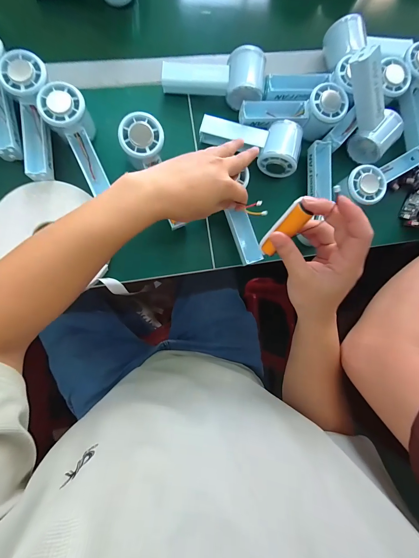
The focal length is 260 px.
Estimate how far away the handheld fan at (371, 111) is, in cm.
37.6
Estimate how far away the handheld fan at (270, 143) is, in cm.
39.3
